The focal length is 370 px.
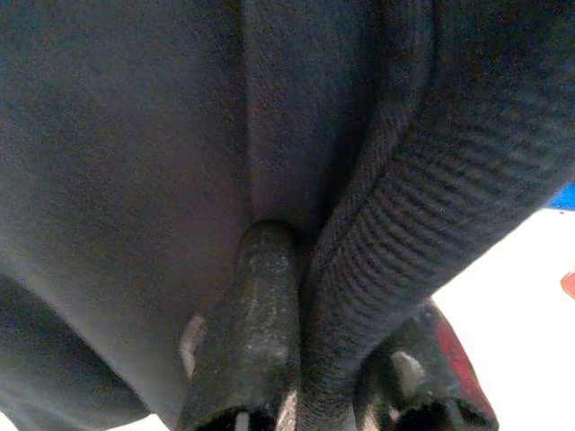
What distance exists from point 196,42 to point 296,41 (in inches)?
0.86

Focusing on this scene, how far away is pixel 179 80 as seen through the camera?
7.3 centimetres

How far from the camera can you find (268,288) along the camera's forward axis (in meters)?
0.060

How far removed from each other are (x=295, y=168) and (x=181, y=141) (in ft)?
0.088

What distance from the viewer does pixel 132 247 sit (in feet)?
0.309

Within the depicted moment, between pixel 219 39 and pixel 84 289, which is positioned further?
pixel 84 289

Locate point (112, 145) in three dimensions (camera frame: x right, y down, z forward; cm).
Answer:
(-4.0, -1.5, 8.0)

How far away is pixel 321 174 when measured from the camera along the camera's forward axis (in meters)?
0.076

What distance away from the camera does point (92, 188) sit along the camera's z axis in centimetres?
8.4

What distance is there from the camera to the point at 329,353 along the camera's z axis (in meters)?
0.062

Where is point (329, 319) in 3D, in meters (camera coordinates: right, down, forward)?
(0.006, 0.018, 0.062)

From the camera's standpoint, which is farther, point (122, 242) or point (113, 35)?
point (122, 242)

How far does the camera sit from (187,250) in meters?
0.097

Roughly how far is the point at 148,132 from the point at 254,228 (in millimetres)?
32

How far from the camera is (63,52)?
70mm

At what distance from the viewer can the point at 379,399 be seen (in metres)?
0.055

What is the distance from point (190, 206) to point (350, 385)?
0.055 metres

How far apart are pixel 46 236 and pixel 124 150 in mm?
32

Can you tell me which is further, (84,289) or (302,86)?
(84,289)

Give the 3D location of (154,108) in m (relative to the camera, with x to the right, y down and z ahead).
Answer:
(-0.030, -0.022, 0.077)
